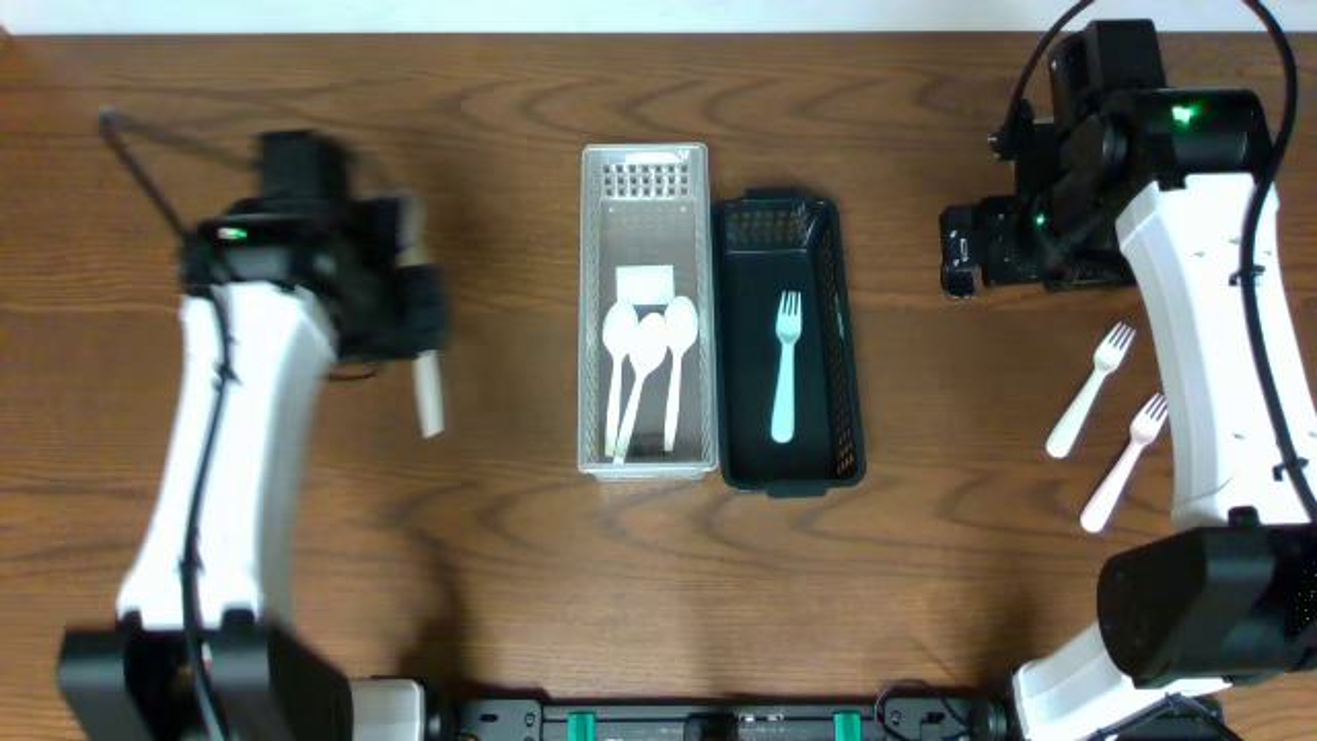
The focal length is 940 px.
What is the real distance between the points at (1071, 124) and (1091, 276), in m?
0.13
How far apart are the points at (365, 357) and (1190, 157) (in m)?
0.55
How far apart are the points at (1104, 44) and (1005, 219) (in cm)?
14.0
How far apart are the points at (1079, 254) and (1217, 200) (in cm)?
14.4
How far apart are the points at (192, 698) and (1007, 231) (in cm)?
57.7
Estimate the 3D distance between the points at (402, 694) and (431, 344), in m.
0.25
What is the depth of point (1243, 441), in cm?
43.4
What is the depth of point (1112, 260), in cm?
66.4
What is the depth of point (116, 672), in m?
0.40
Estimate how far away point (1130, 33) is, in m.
0.56
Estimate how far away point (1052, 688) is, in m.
0.64
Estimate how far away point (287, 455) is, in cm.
48.3
